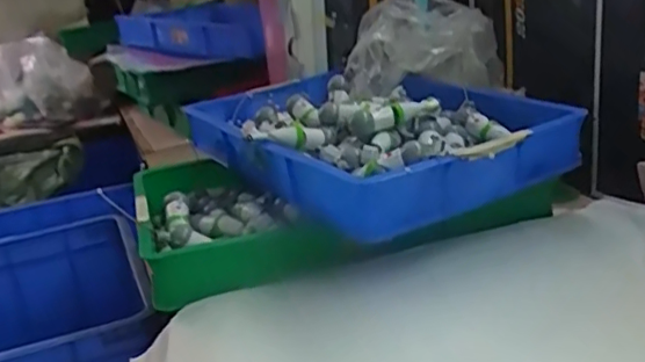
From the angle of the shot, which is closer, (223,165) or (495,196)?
(495,196)

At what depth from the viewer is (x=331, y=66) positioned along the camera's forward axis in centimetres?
135.2

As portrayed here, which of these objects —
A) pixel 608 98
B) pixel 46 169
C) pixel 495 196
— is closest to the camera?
pixel 495 196

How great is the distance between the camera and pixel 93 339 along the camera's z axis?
89.5cm

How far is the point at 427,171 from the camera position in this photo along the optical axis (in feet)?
2.44

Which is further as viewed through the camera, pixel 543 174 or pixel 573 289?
pixel 543 174

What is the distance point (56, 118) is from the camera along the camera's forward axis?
2.08 meters

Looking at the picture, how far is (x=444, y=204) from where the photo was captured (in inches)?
31.36

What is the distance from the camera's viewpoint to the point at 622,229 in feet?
2.63

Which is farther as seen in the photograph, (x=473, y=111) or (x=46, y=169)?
(x=46, y=169)

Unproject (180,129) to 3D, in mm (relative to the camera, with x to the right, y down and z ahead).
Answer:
(-364, -132, 1689)

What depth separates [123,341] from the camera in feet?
2.99

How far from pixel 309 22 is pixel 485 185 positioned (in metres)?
0.62

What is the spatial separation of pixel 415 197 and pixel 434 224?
0.06 metres

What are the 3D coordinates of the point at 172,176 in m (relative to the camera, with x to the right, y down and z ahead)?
(-0.246, -0.007, 1.080)

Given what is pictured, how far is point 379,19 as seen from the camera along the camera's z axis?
1.12m

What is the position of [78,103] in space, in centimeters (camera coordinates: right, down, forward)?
(-78.6, -24.8, 212.3)

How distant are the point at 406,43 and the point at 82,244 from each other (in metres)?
0.73

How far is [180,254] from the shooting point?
2.568ft

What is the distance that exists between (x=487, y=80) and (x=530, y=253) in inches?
16.32

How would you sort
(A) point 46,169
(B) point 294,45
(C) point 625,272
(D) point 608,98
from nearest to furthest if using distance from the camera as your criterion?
(C) point 625,272, (D) point 608,98, (B) point 294,45, (A) point 46,169

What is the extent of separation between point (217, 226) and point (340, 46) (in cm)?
55.2

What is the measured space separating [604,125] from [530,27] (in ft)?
0.76
